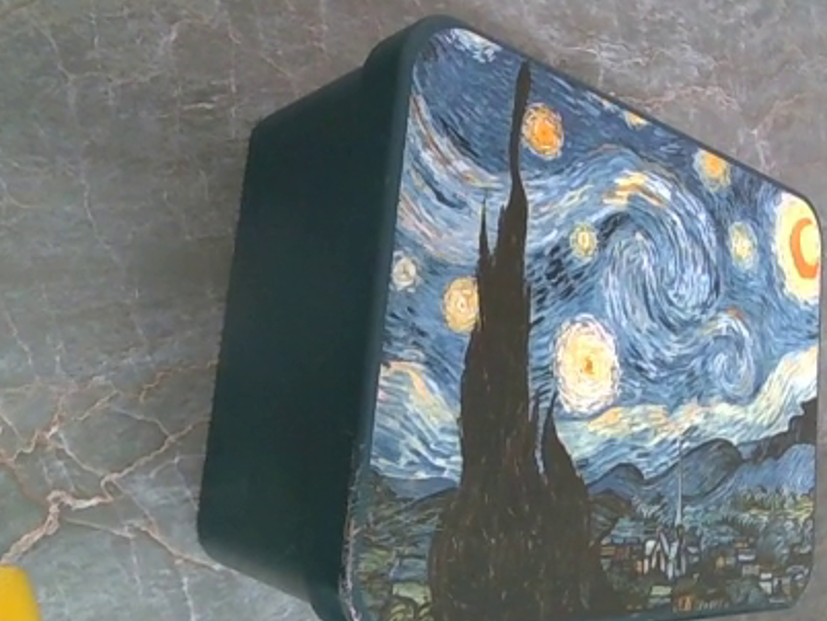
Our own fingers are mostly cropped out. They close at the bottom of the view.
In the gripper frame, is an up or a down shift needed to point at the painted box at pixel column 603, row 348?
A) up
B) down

B)

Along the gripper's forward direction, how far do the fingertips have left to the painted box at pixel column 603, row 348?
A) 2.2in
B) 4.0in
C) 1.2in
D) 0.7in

B)

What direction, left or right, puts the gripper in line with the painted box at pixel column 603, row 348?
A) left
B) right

B)

